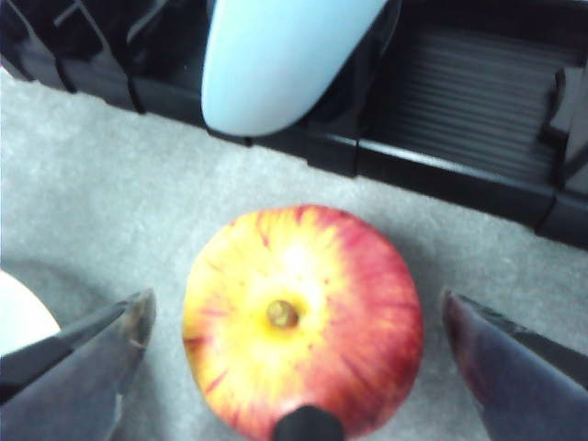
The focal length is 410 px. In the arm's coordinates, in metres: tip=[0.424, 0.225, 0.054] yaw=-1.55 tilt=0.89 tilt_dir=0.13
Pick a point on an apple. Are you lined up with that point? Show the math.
Apple: pixel (303, 317)
Where the gripper would land if it went straight down: (301, 299)
Offset right in the picture ≈ 0.004 m
Offset up in the picture ≈ -0.013 m
Picture right, in the arm's axes = (cos(yaw), sin(yaw)) = (cos(-1.55), sin(-1.55)) = (0.021, -1.000)
Picture up, in the arm's axes = (-sin(yaw), cos(yaw)) = (1.000, 0.021)
Move = offset right * picture right + offset up * picture up = 0.004 * (0.021, -1.000) + (-0.013) * (1.000, 0.021) = (-0.013, -0.004) m
Goal = tip + move = (0.424, 0.225) + (-0.013, -0.004) = (0.411, 0.221) m
Length of the move = sqrt((-0.013)^2 + (-0.004)^2) = 0.014 m
Lined up (within 0.02 m)? 0.014 < 0.02, so yes
